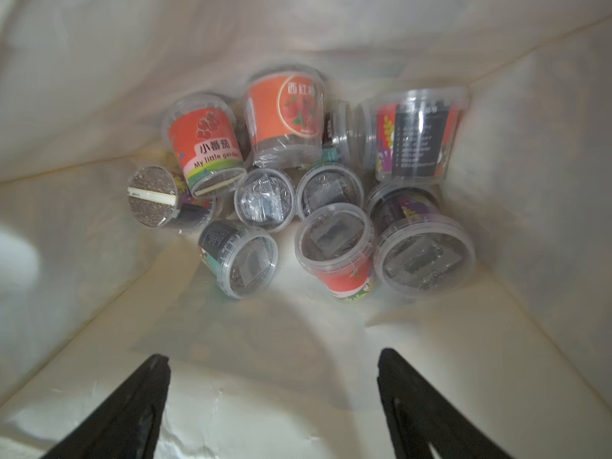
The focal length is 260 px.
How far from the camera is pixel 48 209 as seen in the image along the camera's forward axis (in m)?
0.171

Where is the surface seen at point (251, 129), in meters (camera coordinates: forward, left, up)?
(0.234, 0.052, 0.088)

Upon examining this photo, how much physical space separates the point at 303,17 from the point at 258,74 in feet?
0.244

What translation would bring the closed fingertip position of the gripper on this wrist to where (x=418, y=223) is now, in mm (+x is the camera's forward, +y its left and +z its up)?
(117, -97, 53)

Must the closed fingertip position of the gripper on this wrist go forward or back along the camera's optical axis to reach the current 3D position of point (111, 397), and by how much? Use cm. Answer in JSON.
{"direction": "back", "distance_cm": 2.9}

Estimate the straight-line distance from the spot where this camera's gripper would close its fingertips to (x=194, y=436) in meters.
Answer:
0.116

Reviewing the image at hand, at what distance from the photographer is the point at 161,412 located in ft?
0.283

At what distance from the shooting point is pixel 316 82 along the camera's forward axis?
0.229 m

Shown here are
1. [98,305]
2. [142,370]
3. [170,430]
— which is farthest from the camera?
[98,305]

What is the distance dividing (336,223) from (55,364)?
0.241m

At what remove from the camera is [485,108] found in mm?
218

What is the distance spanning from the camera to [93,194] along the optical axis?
0.208 meters

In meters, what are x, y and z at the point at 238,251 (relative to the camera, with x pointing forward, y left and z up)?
(0.225, 0.062, -0.018)

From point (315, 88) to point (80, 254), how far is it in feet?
0.798

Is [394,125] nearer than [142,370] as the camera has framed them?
No

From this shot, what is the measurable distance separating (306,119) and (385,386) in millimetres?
196

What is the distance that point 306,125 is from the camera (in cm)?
22.9

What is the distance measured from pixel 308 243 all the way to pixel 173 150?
15.0cm

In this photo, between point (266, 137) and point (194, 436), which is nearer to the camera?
point (194, 436)

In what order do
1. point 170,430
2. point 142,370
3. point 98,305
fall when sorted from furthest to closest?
point 98,305
point 170,430
point 142,370

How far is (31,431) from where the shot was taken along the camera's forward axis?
0.446 ft

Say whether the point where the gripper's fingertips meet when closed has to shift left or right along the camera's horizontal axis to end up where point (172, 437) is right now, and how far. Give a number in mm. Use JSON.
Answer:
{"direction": "left", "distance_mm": 73}

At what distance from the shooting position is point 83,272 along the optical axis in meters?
0.196

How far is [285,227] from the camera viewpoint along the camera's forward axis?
0.276 meters

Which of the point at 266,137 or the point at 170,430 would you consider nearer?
the point at 170,430

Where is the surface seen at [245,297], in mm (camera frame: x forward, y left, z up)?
(251, 61, -62)

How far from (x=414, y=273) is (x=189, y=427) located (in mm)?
199
